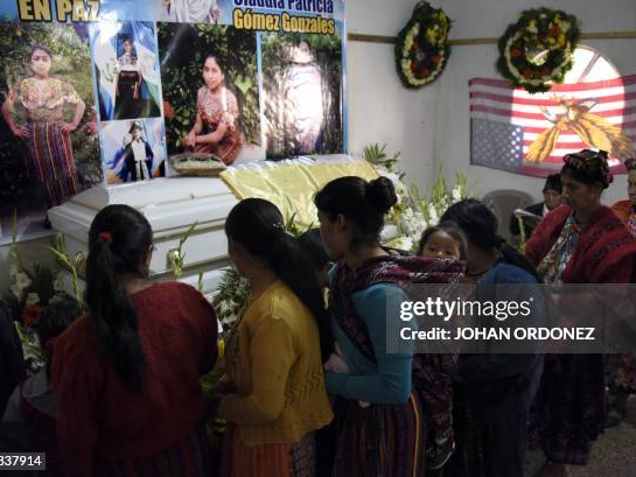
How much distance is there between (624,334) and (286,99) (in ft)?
7.97

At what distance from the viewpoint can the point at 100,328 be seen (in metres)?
1.09

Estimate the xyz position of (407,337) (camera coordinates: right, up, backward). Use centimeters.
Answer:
(20, -22, -125)

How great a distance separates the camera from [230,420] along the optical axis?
1.26 metres

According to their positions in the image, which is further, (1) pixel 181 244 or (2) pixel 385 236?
(2) pixel 385 236

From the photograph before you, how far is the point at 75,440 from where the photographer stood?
1.14m

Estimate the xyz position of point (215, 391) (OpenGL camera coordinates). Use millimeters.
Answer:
(-262, -390, -1407)

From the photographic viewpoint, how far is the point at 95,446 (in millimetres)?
1182

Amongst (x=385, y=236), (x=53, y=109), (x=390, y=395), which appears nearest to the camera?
(x=390, y=395)

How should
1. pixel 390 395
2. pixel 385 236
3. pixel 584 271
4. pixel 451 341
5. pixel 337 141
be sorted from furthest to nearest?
pixel 337 141 > pixel 385 236 > pixel 584 271 > pixel 451 341 > pixel 390 395

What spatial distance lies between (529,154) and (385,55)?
148cm

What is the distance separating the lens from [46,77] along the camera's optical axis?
2.55 m

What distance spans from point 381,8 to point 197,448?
379 centimetres

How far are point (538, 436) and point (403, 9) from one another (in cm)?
347

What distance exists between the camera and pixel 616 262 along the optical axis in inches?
77.2

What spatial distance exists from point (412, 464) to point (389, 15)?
376 cm

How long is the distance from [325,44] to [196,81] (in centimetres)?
110

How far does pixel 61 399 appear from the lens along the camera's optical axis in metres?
1.13

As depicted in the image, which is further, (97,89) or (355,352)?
(97,89)

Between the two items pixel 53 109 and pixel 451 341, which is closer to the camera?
pixel 451 341

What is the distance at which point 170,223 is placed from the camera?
238cm

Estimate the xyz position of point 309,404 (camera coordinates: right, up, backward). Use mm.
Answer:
(-19, -392, -1302)

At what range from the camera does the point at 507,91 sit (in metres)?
4.64
